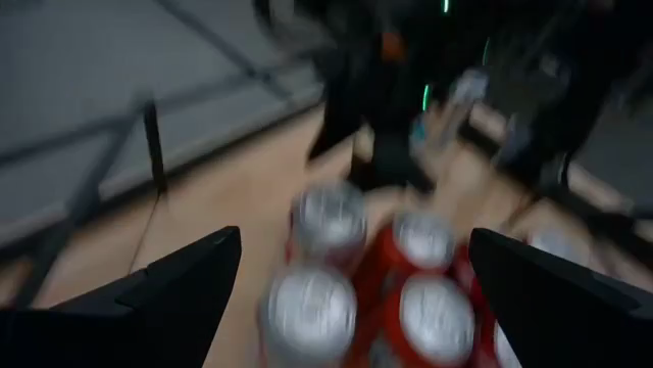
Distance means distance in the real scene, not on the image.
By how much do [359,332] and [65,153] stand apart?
5.201 ft

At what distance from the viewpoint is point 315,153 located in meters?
0.37

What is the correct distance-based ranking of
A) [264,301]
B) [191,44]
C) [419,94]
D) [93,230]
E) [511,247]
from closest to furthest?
[511,247] → [264,301] → [419,94] → [93,230] → [191,44]

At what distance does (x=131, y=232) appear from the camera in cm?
37.0

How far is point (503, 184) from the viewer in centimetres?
64.7

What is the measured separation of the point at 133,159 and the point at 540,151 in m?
1.50

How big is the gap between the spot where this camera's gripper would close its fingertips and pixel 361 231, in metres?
0.14

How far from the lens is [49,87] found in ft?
5.09

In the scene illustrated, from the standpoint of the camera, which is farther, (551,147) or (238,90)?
(238,90)

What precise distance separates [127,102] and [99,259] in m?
1.59

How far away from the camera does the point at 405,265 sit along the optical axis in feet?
0.82

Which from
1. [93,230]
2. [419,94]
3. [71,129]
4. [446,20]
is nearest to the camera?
[446,20]

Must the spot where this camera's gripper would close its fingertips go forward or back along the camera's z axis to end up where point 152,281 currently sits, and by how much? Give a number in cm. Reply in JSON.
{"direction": "back", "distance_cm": 4.3}

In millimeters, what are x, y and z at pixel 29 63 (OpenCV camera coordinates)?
(-1471, -604, 1607)

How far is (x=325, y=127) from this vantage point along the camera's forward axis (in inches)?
13.88

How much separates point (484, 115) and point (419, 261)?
664 millimetres

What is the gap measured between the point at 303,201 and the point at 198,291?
0.18 metres

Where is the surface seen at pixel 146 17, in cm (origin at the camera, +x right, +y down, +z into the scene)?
(-120.6, -111.9, 216.4)

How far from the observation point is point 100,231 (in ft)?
1.18

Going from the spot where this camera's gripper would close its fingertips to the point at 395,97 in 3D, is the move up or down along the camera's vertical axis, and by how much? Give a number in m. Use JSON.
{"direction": "up", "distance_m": 0.094}

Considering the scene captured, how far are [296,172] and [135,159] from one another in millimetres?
1235

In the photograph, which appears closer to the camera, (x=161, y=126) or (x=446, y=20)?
(x=446, y=20)

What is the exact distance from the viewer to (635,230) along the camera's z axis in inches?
24.43

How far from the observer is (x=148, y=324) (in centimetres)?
6.1

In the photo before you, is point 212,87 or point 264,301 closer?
point 264,301

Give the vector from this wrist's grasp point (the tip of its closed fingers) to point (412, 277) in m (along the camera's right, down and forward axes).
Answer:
(0.054, 0.049, 0.140)

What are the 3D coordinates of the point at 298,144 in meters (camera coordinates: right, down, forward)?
(-0.050, -0.070, 0.547)
